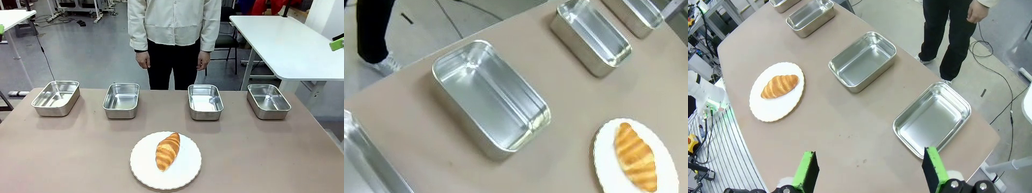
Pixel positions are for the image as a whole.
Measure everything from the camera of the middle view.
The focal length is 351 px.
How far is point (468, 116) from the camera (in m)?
0.51
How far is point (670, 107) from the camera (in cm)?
86.7
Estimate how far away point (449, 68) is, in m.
0.56
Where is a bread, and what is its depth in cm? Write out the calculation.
Location: (636, 157)
Opposite edges: (622, 123), (649, 192)
Size in the image = √((649 - 622)² + (192 - 123)²) = 74 px
Real size ≈ 14.8 cm
Depth = focal length · real size / size in the image = 351 · 14.8 / 74 = 70.2 cm
